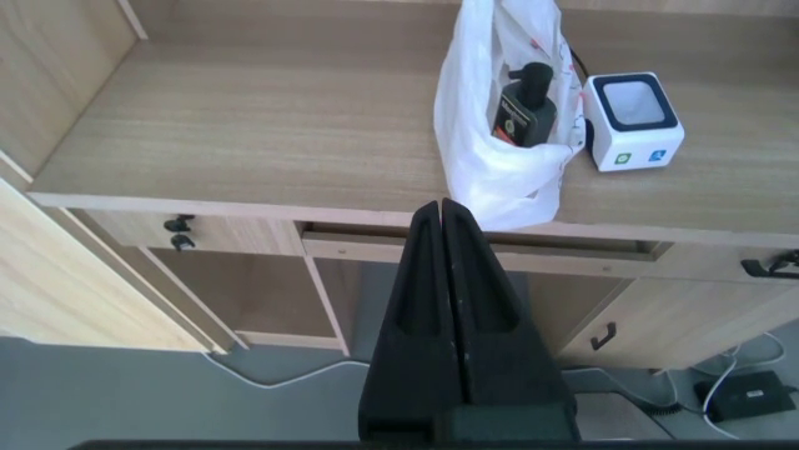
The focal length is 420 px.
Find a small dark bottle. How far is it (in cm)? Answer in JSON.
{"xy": [528, 111], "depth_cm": 46.0}
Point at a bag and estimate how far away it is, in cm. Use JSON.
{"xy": [503, 176], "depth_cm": 40.5}
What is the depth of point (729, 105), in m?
0.617
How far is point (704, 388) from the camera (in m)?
1.065
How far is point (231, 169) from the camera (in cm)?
53.5
